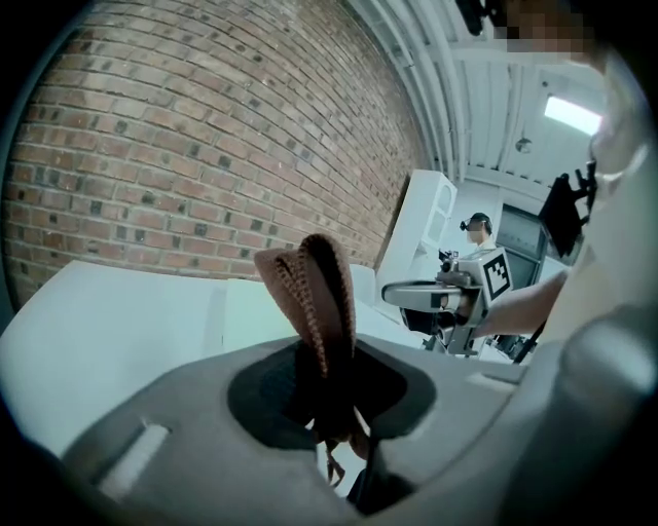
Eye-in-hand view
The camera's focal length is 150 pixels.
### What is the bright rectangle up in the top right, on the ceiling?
A ceiling light

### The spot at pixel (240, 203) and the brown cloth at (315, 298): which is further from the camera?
spot at pixel (240, 203)

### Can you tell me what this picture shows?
A wrist or hand-held gripper camera view shows a piece of brown fabric held up in front of a white surface and a brick wall, with people and another hand-held device bearing a black-and-white marker on the right.

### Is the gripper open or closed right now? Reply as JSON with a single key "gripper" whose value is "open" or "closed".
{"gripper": "closed"}

